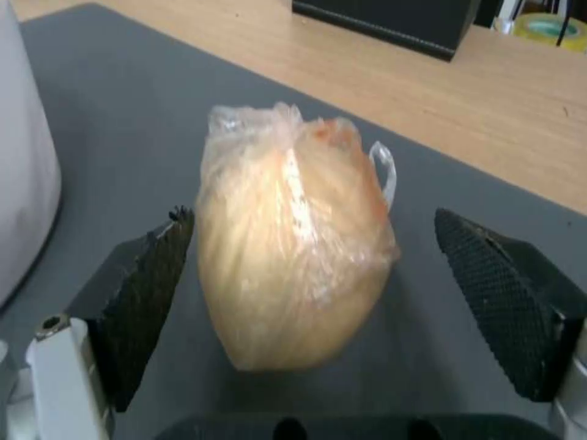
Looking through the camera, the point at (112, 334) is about 3 inches away.
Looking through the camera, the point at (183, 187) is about 7 inches away.
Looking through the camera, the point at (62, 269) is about 6 inches away.
